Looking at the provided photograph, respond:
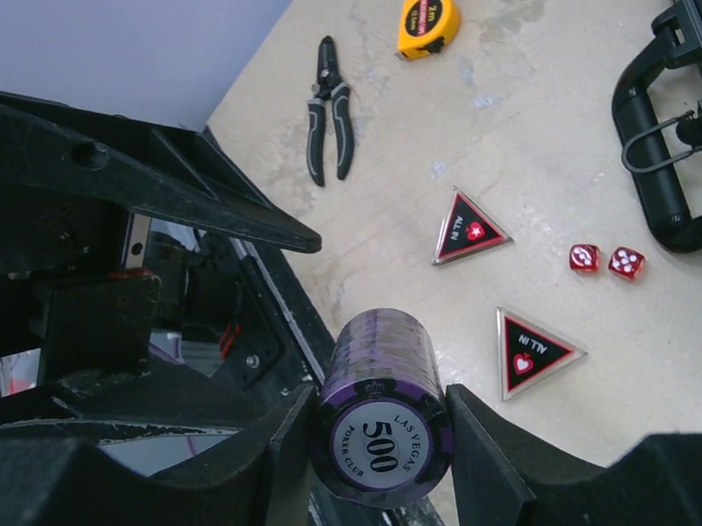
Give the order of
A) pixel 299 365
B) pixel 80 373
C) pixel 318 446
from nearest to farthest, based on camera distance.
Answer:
1. pixel 318 446
2. pixel 80 373
3. pixel 299 365

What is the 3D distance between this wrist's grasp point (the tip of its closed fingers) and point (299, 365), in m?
0.342

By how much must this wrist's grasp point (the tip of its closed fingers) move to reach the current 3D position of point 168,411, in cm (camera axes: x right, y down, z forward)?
(-8.4, 2.3, 5.3)

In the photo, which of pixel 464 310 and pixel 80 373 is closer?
pixel 80 373

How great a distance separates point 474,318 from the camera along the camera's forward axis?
37.4cm

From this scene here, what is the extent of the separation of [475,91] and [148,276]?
1.040 ft

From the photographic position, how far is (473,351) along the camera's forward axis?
0.370 meters

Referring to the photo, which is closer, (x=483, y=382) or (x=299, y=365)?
(x=483, y=382)

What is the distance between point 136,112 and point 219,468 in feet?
2.156

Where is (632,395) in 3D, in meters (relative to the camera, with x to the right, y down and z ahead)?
(0.185, 0.087, 0.295)

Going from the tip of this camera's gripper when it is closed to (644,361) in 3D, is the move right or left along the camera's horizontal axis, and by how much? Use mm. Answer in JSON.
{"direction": "right", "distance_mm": 183}

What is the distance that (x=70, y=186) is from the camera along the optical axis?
157mm

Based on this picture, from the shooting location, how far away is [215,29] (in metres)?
0.602

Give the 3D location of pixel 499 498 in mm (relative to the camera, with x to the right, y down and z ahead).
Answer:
(22, 35, 68)

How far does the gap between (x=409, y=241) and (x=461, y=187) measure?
66 mm

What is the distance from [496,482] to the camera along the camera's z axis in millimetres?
67

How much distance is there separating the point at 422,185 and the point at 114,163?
0.307m

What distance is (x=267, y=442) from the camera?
0.089 m

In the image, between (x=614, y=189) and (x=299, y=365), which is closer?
(x=614, y=189)

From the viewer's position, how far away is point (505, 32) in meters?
0.406

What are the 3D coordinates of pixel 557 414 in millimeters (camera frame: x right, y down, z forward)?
(146, 107, 322)

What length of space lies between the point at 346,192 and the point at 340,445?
377 millimetres

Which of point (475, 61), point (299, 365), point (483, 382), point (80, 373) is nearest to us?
point (80, 373)

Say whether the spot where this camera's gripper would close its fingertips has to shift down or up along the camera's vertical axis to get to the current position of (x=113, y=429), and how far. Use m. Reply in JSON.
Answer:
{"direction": "down", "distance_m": 0.026}

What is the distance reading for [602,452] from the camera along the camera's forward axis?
0.983 ft

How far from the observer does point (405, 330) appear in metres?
0.166

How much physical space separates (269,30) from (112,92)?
0.685 feet
